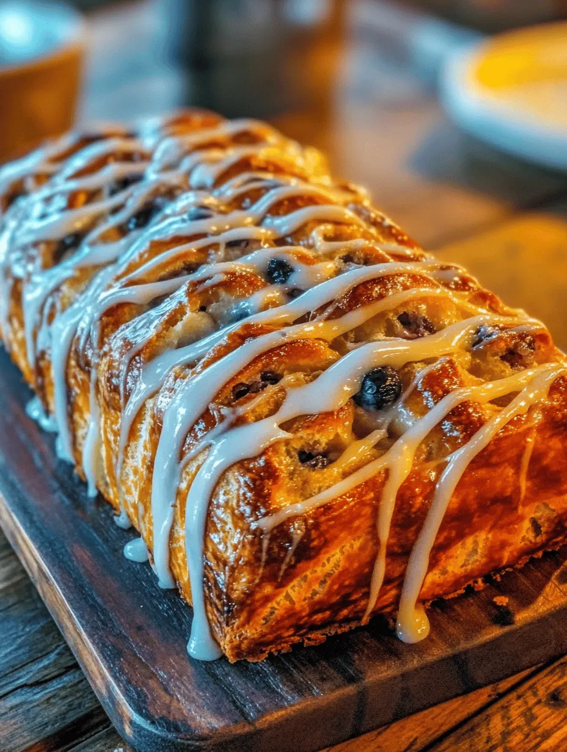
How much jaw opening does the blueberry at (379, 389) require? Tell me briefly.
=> It's about 1.3 centimetres across.
